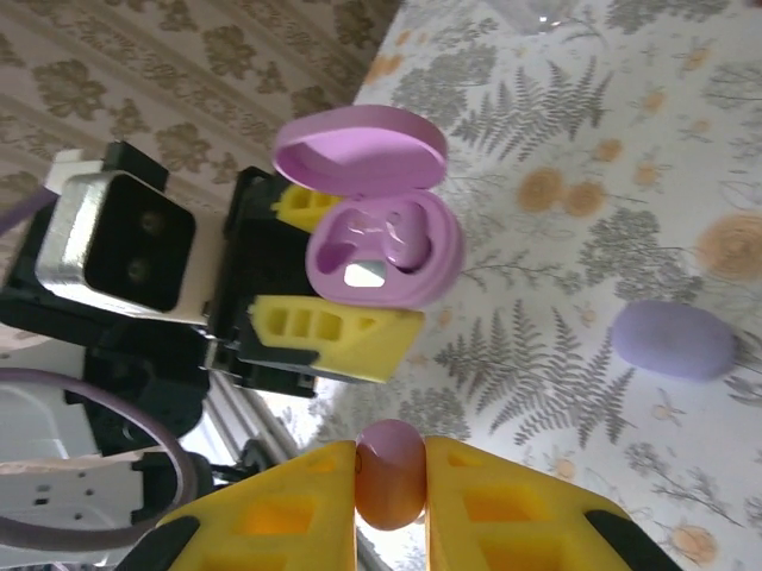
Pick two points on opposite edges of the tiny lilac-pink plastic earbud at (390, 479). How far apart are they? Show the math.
Physical size ≈ 2.0 cm
Edge pixels: (390, 420), (390, 529)
Apparent size = 529 − 420 = 109 px
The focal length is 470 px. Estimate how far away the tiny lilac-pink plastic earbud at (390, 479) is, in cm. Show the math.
Distance from the camera = focal length × physical size ÷ apparent size = 470 × 2.0 ÷ 109 = 8.6 cm
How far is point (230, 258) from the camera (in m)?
0.198
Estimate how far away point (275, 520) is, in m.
0.072
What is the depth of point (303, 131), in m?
0.135
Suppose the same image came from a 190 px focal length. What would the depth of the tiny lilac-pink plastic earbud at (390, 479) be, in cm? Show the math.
Distance from the camera = focal length × physical size ÷ apparent size = 190 × 2.0 ÷ 109 = 3.5 cm
